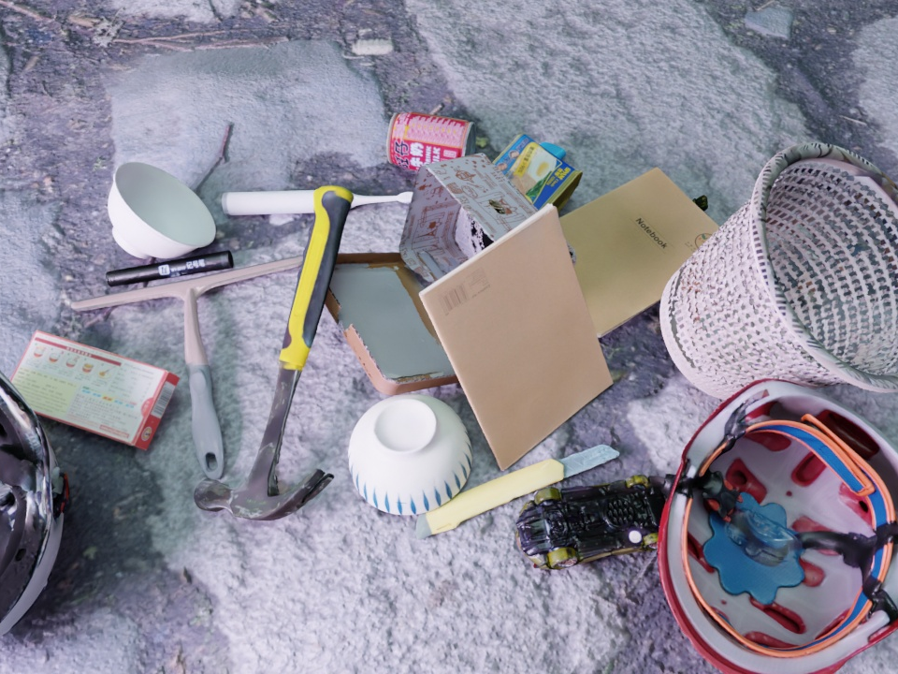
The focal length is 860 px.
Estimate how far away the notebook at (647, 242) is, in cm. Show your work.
Opposite edges: (582, 293), (716, 223)
Real size ≈ 16.4 cm
Size in the image = sqrt((716 - 582)^2 + (293 - 223)^2) = 151 px
Distance = focal length * real size / size in the image = 860 * 16.4 / 151 = 93.4 cm
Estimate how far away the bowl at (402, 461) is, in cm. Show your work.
Opposite edges: (347, 454), (472, 454)
Real size ≈ 11.5 cm
Size in the image = 472 - 347 = 125 px
Distance = focal length * real size / size in the image = 860 * 11.5 / 125 = 79.1 cm
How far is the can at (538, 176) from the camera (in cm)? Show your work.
Opposite edges: (509, 144), (567, 202)
Real size ≈ 9.2 cm
Size in the image = sqrt((567 - 509)^2 + (202 - 144)^2) = 82 px
Distance = focal length * real size / size in the image = 860 * 9.2 / 82 = 96.5 cm
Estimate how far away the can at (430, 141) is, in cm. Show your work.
Opposite edges: (387, 142), (473, 142)
Real size ≈ 10.1 cm
Size in the image = 473 - 387 = 86 px
Distance = focal length * real size / size in the image = 860 * 10.1 / 86 = 101.0 cm
